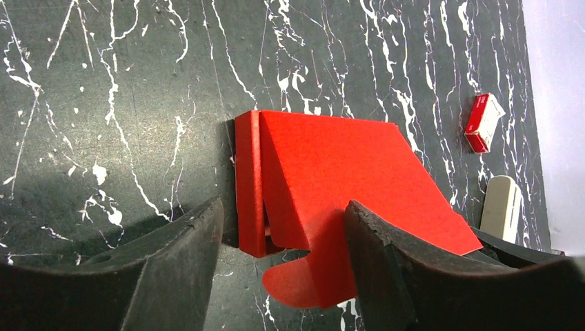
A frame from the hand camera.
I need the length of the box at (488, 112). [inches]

3.0 in

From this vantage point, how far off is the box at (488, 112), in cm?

36.8 cm

